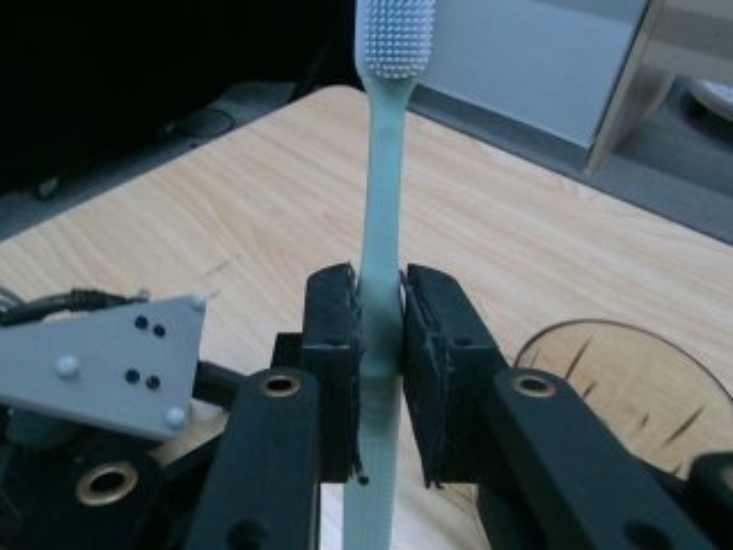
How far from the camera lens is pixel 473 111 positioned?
167.4 cm

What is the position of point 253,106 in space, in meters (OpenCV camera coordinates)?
(-0.437, -0.647, 1.888)

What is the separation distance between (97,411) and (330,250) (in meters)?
0.25

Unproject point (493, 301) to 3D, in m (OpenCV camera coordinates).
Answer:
(0.087, 0.018, 0.348)

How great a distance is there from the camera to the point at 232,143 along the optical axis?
485 millimetres

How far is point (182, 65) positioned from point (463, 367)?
1.58 m

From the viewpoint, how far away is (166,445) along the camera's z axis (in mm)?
261

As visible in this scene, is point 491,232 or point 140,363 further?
point 491,232

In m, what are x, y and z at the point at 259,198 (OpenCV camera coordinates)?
(-0.092, -0.066, 0.423)

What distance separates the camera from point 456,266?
0.37 metres

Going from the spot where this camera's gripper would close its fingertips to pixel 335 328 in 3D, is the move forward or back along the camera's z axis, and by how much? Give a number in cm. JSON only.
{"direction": "back", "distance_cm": 3.1}

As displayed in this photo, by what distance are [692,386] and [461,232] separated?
0.22 meters

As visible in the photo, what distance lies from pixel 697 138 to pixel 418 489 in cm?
187.2

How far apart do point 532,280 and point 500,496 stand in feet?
1.01

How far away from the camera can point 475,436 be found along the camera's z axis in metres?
0.08

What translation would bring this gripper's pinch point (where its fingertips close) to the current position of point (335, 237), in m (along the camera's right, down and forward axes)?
(-0.026, -0.036, 0.278)

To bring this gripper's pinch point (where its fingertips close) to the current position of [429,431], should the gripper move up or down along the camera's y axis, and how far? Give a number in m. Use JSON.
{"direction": "down", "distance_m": 0.020}

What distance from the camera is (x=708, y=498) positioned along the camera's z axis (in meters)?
0.06

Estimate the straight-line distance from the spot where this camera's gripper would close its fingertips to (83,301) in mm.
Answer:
118

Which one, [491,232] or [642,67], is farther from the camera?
[642,67]

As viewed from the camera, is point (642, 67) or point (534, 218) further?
point (642, 67)

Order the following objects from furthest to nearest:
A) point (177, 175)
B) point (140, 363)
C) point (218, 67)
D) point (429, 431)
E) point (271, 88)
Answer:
point (271, 88), point (218, 67), point (177, 175), point (140, 363), point (429, 431)

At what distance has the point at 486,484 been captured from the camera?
0.252 feet

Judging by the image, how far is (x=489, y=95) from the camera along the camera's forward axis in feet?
5.27

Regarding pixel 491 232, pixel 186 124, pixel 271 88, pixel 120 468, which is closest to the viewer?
pixel 120 468

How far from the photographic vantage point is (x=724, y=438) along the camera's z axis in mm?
184

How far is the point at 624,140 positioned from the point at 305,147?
5.022 feet
